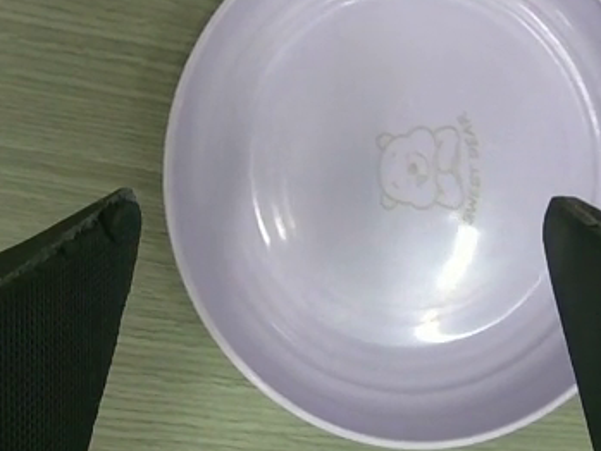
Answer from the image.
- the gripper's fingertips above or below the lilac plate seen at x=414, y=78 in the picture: below
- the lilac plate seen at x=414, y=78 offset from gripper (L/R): 1.0 inches to the right
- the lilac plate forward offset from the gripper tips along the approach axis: 4.2 inches
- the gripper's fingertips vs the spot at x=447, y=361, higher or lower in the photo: higher
